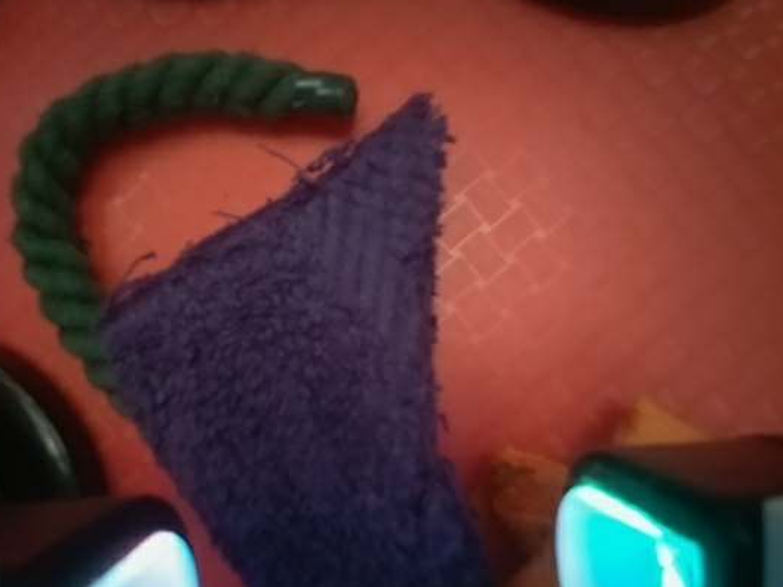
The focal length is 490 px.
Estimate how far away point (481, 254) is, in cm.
10.4
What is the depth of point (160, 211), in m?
0.106
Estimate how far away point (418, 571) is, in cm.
7.5
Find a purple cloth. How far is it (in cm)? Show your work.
Location: (270, 359)
Endpoints: (143, 430), (435, 399)
Size in the image = √((435 − 143)² + (430 − 399)²) = 294 px
Actual size ≈ 5.0 cm
Depth = focal length × actual size ÷ size in the image = 490 × 5.0 ÷ 294 = 8.3 cm
